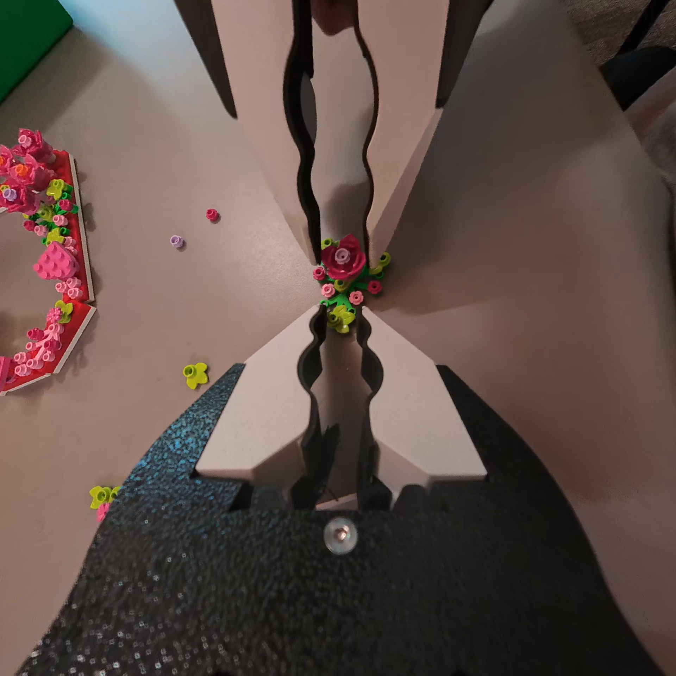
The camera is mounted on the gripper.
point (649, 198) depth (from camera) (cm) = 13.9
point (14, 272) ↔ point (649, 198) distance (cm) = 39.9
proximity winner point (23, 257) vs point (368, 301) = point (368, 301)
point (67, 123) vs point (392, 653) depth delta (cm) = 19.6
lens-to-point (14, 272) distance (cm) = 21.1
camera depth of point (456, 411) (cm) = 7.9
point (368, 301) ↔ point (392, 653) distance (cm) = 13.4
